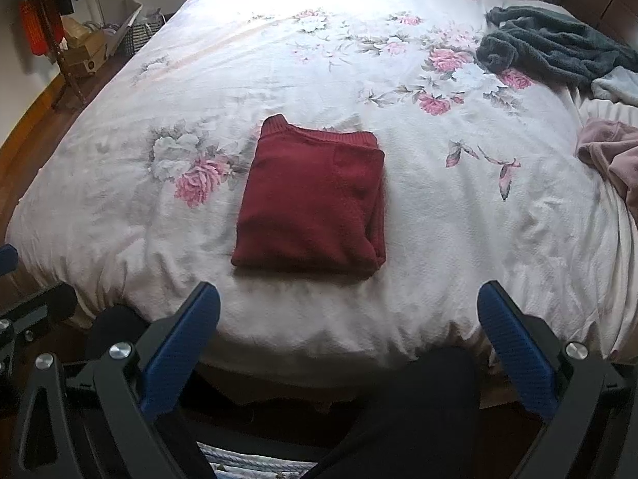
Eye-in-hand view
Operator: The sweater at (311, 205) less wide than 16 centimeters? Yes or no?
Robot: no
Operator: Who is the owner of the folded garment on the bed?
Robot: The photo cannot show that.
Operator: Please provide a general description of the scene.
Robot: The photo shows a bed covered with a pale, floral-patterned sheet, with a folded garment lying on it. Other crumpled fabrics lie along the right side, and some items, including what appears to be a cardboard box, are visible on the floor at the upper left. Gripper fingers with blue pads extend into view from the lower left and lower right.
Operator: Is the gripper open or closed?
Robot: It is open.
